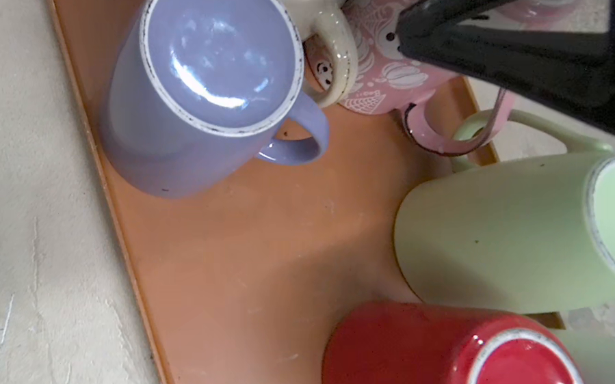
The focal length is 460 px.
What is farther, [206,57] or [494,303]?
[494,303]

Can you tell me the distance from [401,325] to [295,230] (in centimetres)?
7.5

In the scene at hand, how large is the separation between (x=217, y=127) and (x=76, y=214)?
10.4 centimetres

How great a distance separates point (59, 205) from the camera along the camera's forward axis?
22.3 centimetres

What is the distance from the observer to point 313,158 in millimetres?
266

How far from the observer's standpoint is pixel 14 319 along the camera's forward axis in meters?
0.200

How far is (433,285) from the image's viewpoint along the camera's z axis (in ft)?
1.035

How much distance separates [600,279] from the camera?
0.853ft

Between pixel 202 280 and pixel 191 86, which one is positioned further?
pixel 202 280

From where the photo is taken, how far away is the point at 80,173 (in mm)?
232

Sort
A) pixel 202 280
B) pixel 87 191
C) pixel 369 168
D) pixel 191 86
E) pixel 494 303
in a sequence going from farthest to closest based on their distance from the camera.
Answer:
pixel 369 168 → pixel 494 303 → pixel 202 280 → pixel 87 191 → pixel 191 86

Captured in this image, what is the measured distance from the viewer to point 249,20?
203 millimetres

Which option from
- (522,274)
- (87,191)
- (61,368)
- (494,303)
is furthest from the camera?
(494,303)

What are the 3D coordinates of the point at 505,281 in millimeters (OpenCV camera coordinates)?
(95, 44, 285)

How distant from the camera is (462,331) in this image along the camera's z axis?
0.779 feet

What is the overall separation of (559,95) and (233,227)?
0.157 m

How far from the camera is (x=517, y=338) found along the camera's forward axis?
0.793 ft

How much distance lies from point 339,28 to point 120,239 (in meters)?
0.153

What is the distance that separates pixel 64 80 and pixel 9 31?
4.0cm

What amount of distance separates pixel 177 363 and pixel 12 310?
3.60 inches

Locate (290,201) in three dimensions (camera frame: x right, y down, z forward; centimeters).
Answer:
(-1.3, 0.5, 29.6)

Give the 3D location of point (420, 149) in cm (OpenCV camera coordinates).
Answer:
(7.0, -2.7, 35.8)
